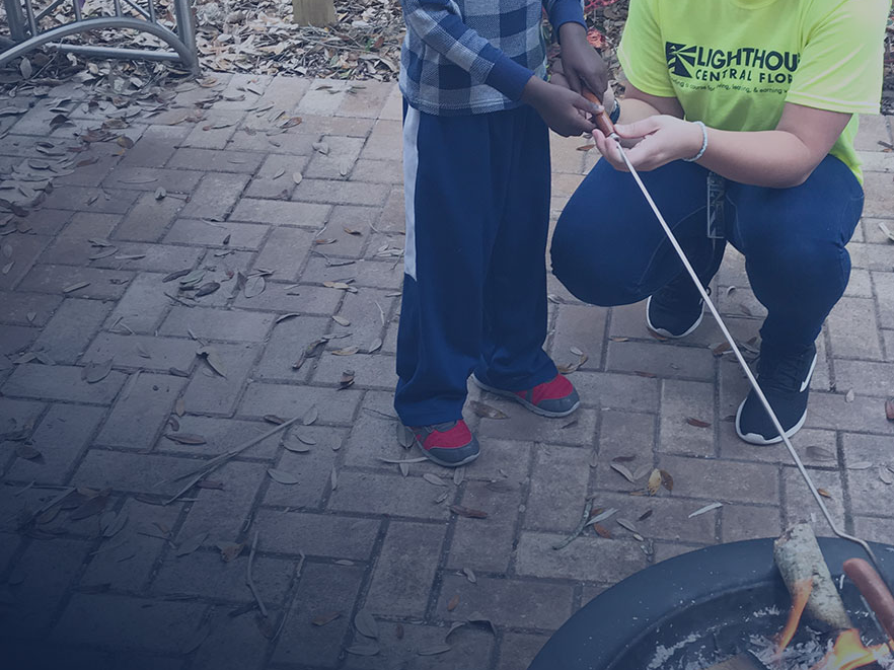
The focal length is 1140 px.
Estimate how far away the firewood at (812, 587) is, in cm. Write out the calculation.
Edges: (806, 523), (821, 627)
Actual size ≈ 16.3 cm
Size in the image = √((821 - 806)² + (627 - 523)²) = 105 px
Distance from the camera = focal length · actual size / size in the image = 1140 · 16.3 / 105 = 177.0 cm
